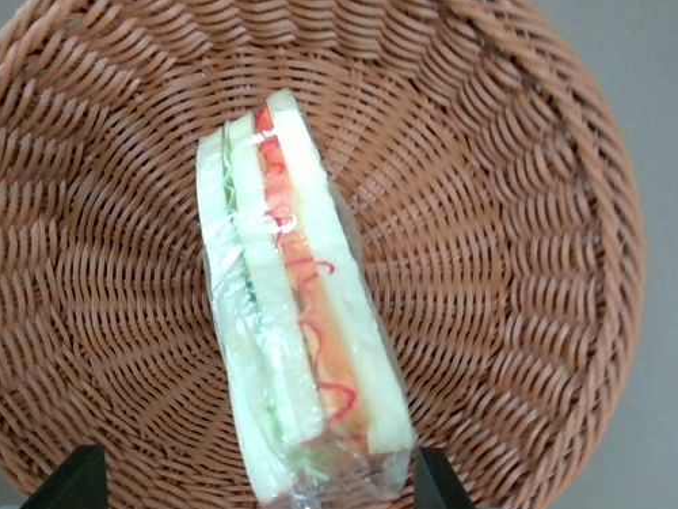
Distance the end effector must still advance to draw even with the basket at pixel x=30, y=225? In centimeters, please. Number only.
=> 9.6
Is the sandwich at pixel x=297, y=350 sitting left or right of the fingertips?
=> right
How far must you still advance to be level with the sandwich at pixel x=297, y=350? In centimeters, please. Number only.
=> 0.8
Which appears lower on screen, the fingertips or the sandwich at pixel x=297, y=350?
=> the fingertips
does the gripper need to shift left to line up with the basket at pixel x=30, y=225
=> yes
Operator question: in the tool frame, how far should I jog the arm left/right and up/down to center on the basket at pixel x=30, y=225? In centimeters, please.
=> 11.6 left and 6.6 up
